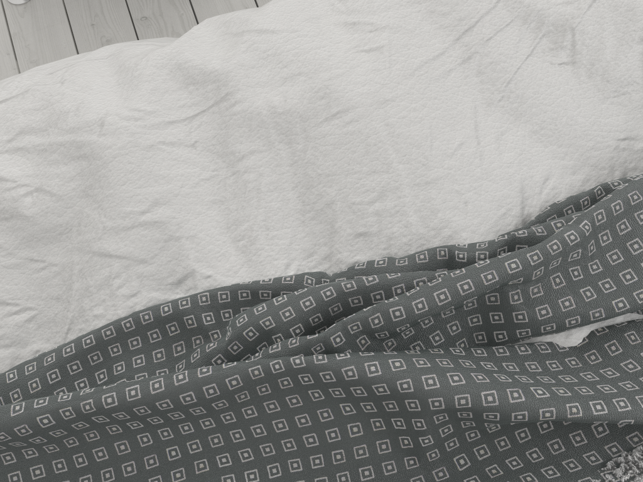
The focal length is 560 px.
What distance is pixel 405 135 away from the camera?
622mm

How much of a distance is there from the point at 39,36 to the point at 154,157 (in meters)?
0.90

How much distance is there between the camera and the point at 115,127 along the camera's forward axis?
0.67 m

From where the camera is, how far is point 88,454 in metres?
0.55

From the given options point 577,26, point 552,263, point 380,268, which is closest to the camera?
point 552,263

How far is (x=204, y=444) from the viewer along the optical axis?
0.55 meters

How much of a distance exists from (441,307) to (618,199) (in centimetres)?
21

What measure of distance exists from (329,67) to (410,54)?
0.10 meters

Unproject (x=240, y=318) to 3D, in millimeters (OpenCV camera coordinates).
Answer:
(-82, 79, 565)

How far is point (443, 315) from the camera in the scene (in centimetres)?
55

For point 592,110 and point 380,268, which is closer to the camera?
point 380,268

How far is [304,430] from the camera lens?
20.9 inches

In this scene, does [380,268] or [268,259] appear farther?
[268,259]

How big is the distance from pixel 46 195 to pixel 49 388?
23 cm

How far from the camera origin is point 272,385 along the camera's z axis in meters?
0.52

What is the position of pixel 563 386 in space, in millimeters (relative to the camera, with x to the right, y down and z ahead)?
(217, 130, 499)

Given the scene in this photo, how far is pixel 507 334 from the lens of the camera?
55 cm

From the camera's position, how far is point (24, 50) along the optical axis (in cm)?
131

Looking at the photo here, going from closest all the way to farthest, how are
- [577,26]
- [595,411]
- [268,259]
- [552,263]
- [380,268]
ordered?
[595,411], [552,263], [380,268], [268,259], [577,26]

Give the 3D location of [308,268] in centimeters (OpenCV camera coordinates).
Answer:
(-1, 3, 62)

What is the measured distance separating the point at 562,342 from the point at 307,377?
26 centimetres

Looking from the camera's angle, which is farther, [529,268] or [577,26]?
[577,26]

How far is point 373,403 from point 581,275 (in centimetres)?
24
